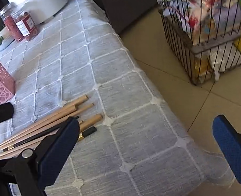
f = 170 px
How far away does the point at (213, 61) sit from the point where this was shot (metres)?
0.473
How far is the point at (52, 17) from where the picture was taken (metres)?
0.525
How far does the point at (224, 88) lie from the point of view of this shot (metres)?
0.533
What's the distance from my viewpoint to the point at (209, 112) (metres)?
0.515
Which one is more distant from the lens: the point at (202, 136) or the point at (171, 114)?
point at (202, 136)
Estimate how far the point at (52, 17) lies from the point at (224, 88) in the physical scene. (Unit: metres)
0.701
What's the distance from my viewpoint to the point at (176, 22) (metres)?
0.452
